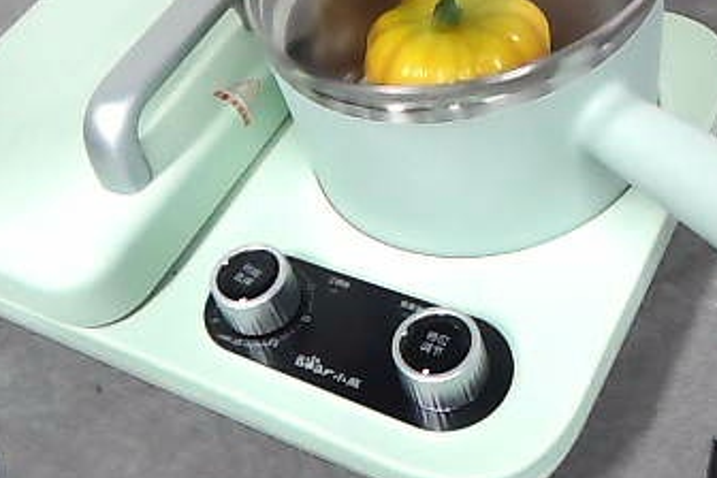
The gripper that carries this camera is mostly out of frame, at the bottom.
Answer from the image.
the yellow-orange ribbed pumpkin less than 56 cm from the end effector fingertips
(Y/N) Y
